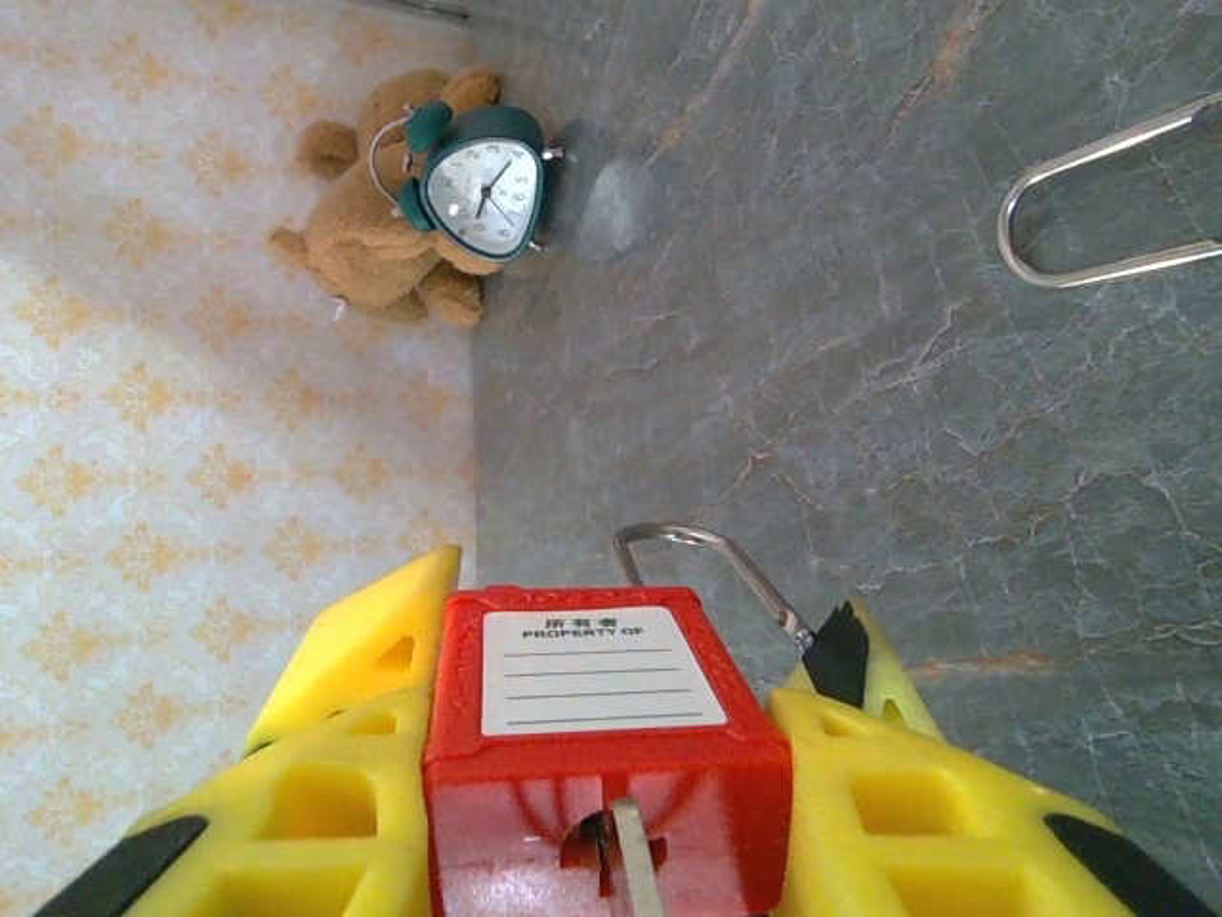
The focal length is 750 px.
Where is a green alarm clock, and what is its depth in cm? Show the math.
Position in the image: (478, 191)
Opposite edges: (445, 236), (477, 107)
Apparent size = sqrt((477 - 445)^2 + (236 - 107)^2) = 133 px
Real size: about 8.2 cm
Depth = focal length * real size / apparent size = 750 * 8.2 / 133 = 46.2 cm
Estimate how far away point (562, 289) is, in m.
0.49
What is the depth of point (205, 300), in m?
0.67
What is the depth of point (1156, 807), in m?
0.16
